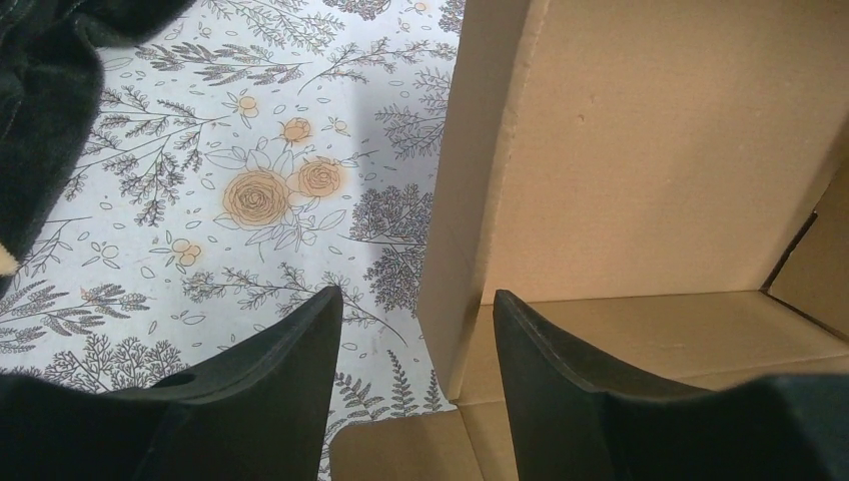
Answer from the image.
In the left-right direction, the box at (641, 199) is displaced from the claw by 11.7cm to the right.
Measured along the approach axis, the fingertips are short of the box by 8.5cm.
